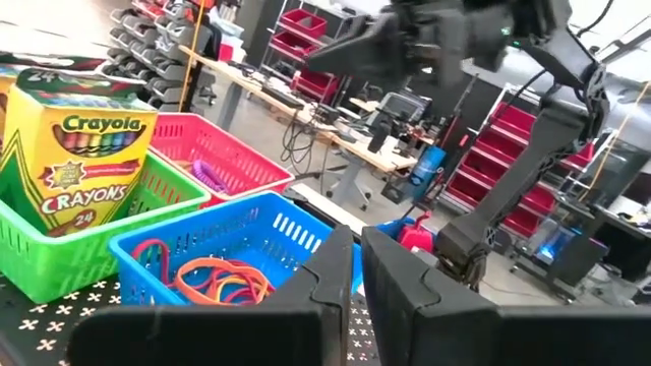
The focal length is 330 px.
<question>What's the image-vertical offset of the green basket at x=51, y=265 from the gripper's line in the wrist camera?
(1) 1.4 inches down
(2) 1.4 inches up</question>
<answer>1</answer>
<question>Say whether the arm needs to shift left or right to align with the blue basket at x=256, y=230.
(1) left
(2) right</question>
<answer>1</answer>
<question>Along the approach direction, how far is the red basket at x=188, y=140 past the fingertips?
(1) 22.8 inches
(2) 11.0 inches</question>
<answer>2</answer>
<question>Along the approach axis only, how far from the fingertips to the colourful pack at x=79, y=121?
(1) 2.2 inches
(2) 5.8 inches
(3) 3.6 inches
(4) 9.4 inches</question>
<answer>3</answer>
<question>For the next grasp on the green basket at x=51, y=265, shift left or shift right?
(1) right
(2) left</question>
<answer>2</answer>
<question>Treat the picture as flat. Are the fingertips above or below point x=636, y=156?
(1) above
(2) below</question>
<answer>2</answer>
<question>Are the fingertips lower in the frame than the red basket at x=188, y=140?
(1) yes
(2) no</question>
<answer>1</answer>
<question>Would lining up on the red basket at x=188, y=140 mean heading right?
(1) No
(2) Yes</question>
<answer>1</answer>
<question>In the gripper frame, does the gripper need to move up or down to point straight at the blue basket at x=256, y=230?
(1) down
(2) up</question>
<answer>1</answer>
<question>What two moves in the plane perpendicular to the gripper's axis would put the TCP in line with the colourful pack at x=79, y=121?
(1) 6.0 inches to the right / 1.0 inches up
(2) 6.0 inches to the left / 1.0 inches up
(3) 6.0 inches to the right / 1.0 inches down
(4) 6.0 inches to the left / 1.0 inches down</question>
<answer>2</answer>
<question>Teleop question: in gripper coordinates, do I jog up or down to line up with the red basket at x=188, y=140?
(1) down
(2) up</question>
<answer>1</answer>
